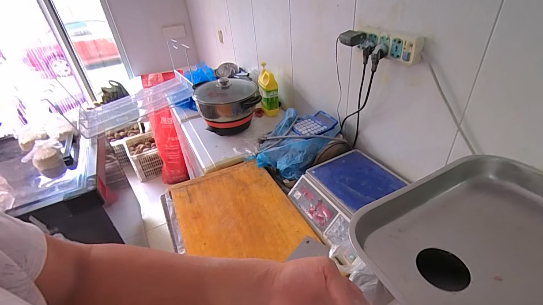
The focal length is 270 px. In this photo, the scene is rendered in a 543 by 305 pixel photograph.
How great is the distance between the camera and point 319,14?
3.872 feet

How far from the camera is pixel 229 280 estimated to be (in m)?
0.338

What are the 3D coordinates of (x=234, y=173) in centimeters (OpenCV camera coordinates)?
(-14.6, 8.2, 107.1)

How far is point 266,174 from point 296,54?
64.5 cm

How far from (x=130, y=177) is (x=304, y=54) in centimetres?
191.6

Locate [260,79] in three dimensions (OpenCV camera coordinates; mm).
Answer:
(-55, -371, 1401)

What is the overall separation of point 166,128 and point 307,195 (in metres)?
1.584

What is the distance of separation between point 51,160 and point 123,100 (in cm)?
65.2

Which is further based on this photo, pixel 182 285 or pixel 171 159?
pixel 171 159

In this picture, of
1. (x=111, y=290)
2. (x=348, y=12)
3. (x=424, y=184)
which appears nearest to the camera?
(x=111, y=290)

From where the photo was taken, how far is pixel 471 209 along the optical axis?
411mm

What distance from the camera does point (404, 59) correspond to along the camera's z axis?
713mm

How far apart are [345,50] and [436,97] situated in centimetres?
30.6

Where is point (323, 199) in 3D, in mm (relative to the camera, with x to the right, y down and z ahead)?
(164, 149, 861)

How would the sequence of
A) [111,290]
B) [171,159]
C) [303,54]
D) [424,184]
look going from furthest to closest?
1. [171,159]
2. [303,54]
3. [424,184]
4. [111,290]

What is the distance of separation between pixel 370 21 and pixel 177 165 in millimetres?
1902

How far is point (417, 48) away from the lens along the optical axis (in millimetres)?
685

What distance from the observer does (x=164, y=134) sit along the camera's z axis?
7.124 ft

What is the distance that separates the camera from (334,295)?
0.977 ft

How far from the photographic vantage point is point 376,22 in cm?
81.1

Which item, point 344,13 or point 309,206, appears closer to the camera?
point 309,206

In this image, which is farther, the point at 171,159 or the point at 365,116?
the point at 171,159

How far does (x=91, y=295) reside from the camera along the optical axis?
0.320 m
